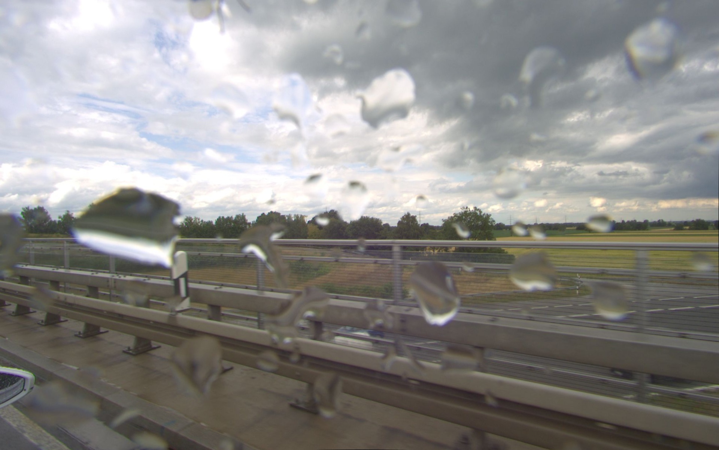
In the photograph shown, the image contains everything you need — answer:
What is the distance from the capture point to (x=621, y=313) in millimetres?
37143

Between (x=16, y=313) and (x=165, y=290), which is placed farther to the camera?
(x=16, y=313)

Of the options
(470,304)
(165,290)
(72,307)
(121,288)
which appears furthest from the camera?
(470,304)

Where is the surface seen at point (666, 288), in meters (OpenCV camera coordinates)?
(2.11, 0.38, 2.54)

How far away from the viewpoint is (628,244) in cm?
267

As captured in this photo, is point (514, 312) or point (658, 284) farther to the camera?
point (514, 312)

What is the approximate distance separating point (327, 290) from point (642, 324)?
31537mm

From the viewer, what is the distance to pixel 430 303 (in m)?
43.8

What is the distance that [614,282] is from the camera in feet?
9.06

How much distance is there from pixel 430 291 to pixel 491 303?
13.4 metres

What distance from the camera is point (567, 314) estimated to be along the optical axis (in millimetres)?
36946

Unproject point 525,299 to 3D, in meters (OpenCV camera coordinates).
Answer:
(19.99, 7.86, 44.49)

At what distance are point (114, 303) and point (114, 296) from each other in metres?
0.15

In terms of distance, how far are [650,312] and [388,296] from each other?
27.2m

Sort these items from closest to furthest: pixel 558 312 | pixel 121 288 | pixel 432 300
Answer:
pixel 121 288, pixel 558 312, pixel 432 300

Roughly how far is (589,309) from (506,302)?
833 cm

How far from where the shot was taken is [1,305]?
708 cm

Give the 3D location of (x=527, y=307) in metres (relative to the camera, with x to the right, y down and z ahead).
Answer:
(18.26, 7.90, 39.99)

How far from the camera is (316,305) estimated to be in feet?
138

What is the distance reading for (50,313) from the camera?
579cm

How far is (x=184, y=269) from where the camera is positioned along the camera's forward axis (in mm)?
3608

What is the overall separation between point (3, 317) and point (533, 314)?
39.7 meters

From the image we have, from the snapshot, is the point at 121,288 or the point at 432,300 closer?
the point at 121,288
